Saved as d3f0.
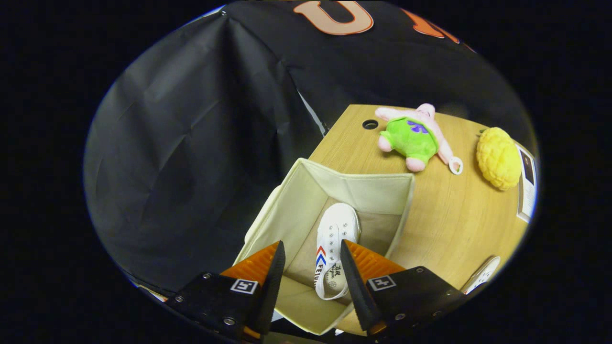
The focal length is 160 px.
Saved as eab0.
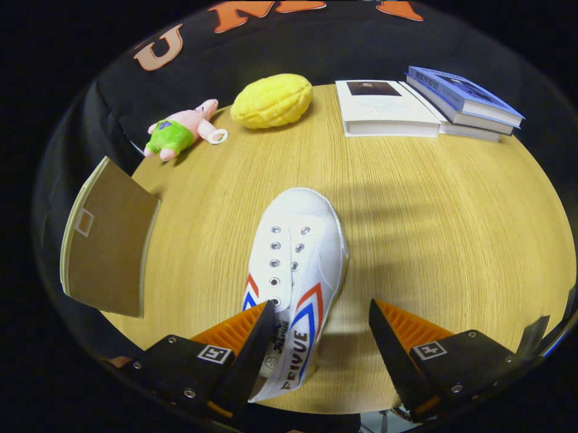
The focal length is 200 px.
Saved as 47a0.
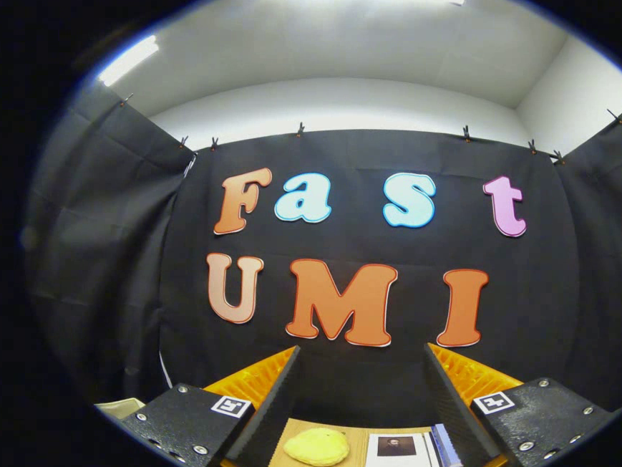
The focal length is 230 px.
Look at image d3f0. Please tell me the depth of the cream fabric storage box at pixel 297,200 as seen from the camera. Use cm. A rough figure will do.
30
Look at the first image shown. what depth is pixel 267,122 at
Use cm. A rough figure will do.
68
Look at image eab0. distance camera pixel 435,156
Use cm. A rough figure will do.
21
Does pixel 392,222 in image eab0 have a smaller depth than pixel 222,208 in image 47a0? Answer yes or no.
Yes
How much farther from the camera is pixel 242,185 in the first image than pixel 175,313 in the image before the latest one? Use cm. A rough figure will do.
47
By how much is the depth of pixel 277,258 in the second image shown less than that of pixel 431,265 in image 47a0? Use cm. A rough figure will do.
52
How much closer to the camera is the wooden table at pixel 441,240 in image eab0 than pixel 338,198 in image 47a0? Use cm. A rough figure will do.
73
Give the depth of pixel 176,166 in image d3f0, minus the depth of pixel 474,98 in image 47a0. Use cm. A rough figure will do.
-105
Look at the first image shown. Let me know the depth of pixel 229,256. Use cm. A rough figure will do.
69
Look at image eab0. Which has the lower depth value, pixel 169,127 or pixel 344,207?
pixel 344,207
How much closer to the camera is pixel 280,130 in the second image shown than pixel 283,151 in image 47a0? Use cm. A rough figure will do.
77
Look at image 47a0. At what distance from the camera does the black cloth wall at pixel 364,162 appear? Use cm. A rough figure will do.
94
